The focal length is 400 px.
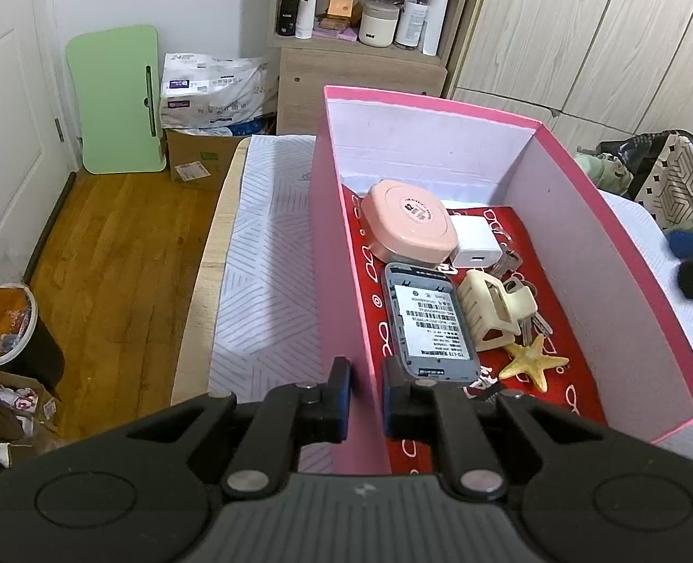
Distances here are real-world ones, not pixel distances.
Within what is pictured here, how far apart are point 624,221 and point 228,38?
1.278 meters

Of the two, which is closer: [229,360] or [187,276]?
[229,360]

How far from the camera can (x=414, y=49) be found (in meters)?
0.986

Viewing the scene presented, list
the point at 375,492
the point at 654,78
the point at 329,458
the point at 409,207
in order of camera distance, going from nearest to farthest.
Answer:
the point at 375,492 < the point at 329,458 < the point at 409,207 < the point at 654,78

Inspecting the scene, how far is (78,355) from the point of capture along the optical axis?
912mm

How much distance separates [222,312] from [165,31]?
50.75 inches

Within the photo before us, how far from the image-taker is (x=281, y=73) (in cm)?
94.2

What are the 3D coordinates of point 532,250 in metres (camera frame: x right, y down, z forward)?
(0.176, -0.029, 0.349)

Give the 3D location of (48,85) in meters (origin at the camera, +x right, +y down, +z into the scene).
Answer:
(-1.051, -0.678, 0.978)

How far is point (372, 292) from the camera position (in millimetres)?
280

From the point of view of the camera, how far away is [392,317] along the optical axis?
265 mm

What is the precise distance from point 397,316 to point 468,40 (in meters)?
0.927

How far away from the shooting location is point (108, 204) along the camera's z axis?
125.5 centimetres

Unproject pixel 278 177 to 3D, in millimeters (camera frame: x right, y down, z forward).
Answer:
(-66, -100, 374)

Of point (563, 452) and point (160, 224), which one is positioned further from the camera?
point (160, 224)

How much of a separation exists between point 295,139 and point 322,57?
0.647 m

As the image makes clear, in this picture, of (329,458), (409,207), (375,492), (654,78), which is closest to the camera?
(375,492)

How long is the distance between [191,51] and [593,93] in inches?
52.77

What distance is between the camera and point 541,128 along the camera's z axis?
1.067 ft

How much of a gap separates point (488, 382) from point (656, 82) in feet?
4.449

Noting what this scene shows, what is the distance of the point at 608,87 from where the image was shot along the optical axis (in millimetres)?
949

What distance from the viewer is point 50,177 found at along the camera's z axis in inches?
44.12

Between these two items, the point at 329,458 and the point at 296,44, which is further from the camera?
the point at 296,44
